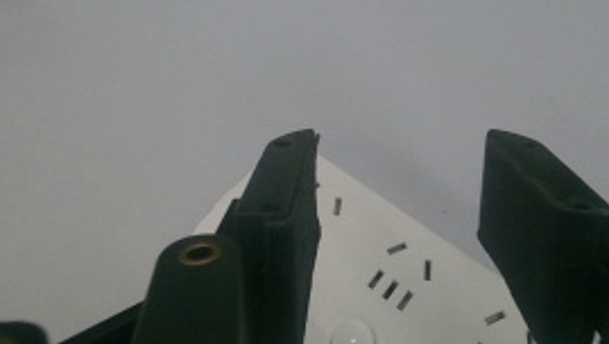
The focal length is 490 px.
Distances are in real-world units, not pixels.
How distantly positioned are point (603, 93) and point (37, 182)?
29.3cm

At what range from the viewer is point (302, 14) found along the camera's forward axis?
29.2cm

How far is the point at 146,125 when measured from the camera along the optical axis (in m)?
0.256

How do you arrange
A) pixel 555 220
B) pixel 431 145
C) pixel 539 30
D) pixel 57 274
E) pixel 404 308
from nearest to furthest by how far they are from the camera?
pixel 555 220 → pixel 404 308 → pixel 57 274 → pixel 431 145 → pixel 539 30

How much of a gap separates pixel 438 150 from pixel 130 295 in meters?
0.154

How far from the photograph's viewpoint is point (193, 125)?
0.255 m

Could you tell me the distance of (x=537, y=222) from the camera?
0.250ft

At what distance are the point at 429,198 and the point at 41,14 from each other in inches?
9.79

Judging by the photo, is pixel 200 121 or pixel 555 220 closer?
pixel 555 220

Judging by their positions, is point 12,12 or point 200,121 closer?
point 200,121

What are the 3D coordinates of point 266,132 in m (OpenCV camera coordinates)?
(-0.019, -0.020, 0.252)

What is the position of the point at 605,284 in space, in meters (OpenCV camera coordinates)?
(0.045, 0.017, 0.070)

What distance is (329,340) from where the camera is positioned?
0.170m

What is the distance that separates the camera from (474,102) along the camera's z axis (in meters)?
0.255

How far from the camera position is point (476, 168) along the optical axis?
9.27 inches

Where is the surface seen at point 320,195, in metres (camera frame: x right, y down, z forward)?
(0.007, 0.009, 0.197)

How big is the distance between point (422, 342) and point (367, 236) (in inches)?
1.64

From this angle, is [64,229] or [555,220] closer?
[555,220]

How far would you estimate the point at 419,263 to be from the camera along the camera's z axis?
0.181 m

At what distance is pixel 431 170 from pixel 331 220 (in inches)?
2.80

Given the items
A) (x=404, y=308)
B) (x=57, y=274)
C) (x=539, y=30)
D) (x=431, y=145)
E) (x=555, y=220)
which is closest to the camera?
(x=555, y=220)

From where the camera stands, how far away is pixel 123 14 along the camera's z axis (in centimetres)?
29.7

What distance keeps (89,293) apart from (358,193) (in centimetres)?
12.0
